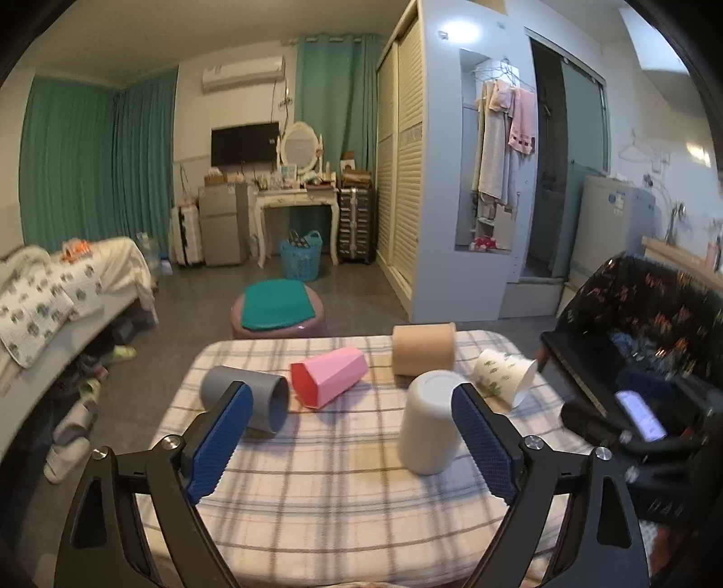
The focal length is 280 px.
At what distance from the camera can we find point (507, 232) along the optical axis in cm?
138.8

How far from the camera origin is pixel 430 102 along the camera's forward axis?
1044mm

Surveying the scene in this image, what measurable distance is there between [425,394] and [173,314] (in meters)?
1.919

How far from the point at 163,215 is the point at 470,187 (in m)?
3.171

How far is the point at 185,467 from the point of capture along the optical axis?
0.062m

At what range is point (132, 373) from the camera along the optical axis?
1.058 meters

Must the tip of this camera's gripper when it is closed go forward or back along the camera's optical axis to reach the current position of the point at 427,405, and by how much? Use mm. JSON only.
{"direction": "forward", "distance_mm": 97}

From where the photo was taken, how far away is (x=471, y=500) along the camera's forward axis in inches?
8.56

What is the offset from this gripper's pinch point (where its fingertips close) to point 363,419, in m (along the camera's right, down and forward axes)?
(0.016, 0.104, 0.203)

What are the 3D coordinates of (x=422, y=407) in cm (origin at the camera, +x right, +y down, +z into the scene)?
(6.3, 8.5, 22.8)

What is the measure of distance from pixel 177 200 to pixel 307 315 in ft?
9.508

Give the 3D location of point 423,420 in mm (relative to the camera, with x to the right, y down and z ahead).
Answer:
(64, 98, 227)

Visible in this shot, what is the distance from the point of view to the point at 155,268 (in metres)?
2.237

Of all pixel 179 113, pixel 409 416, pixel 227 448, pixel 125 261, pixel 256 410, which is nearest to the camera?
pixel 227 448

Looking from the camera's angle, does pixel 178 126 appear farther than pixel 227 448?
Yes

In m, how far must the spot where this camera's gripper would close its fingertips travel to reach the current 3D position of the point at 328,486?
0.188

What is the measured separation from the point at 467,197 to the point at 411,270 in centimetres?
56.1

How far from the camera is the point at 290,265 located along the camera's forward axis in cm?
207.9

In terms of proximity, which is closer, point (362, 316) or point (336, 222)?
point (362, 316)

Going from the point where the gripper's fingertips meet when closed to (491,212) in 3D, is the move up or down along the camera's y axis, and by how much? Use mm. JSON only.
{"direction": "up", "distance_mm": 575}

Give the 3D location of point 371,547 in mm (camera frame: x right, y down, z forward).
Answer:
(18, 213, 181)

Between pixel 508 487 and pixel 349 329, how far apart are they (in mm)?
1474

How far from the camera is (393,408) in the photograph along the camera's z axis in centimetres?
35.0

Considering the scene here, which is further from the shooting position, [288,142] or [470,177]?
[288,142]

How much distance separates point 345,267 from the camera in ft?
8.218

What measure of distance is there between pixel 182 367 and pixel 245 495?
118.2 cm

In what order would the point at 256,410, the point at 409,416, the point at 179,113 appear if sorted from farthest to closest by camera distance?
the point at 179,113
the point at 256,410
the point at 409,416
